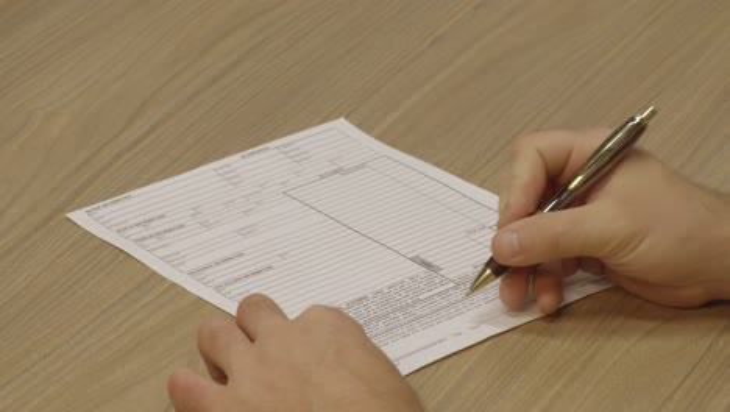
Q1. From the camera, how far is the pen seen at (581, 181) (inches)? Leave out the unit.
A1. 40.3

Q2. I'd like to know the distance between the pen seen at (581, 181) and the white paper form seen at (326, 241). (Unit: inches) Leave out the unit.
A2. 6.0

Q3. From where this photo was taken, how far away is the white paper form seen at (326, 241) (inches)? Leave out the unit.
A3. 41.9

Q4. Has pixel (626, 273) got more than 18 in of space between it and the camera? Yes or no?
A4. yes

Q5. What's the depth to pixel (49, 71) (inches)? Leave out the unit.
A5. 49.2

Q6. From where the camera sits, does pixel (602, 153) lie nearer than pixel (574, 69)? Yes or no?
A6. yes

